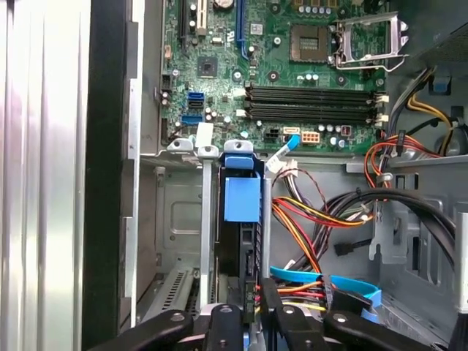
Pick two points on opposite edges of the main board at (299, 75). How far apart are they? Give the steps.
True size ≈ 24.5 cm
Opposite edges: (163, 73), (384, 77)
Size in pixels = √((384 - 163)² + (77 - 73)²) = 221 px
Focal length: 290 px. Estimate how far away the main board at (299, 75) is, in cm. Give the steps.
Depth = focal length · true size / size in pixels = 290 · 24.5 / 221 = 32.1 cm
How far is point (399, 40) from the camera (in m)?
0.295
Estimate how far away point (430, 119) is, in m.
0.333
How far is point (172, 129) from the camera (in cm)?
31.1
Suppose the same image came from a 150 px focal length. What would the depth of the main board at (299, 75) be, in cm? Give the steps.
Depth = focal length · true size / size in pixels = 150 · 24.5 / 221 = 16.6 cm
